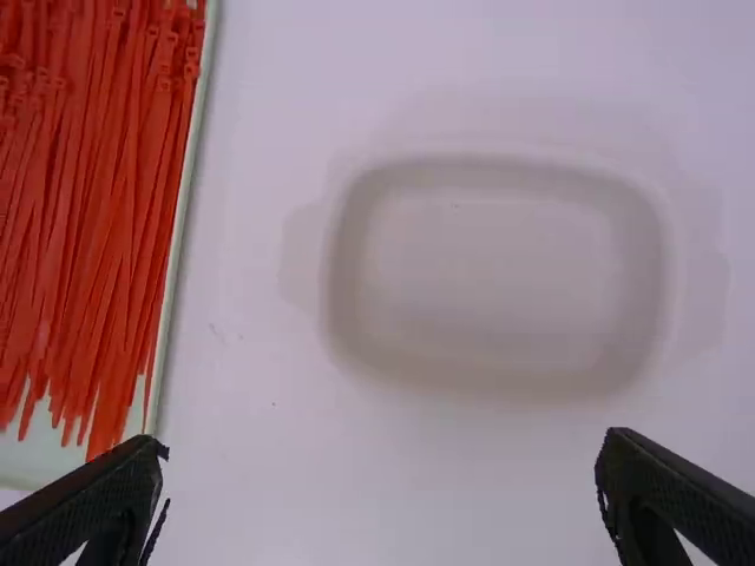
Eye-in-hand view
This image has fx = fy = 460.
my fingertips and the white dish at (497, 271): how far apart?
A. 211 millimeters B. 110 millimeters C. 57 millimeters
A. 211 millimeters
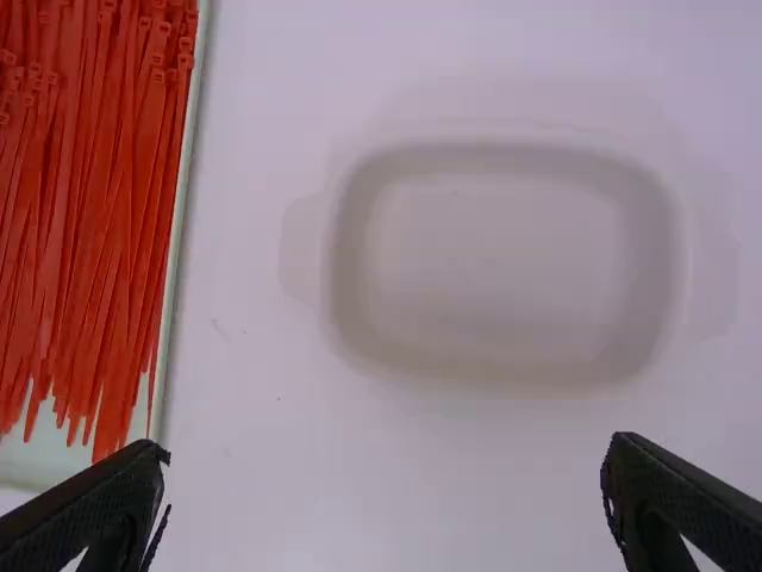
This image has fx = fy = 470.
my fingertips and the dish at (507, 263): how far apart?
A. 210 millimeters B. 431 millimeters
A. 210 millimeters
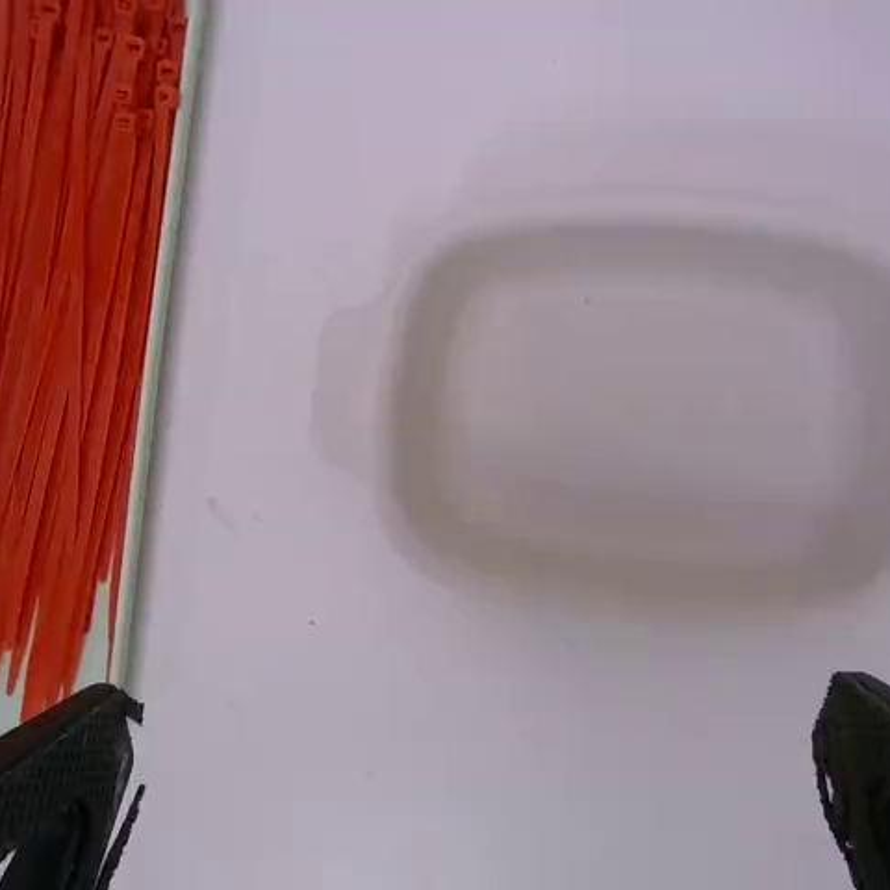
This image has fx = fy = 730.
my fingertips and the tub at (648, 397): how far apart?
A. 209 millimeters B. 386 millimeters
A. 209 millimeters
